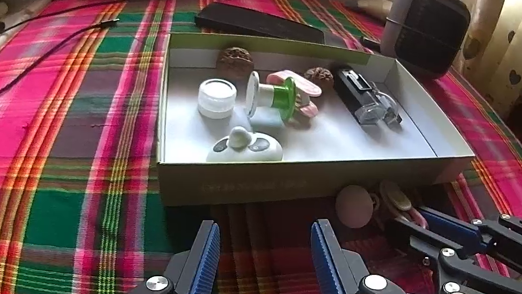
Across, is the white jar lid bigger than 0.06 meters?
no
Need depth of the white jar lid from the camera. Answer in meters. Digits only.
0.20
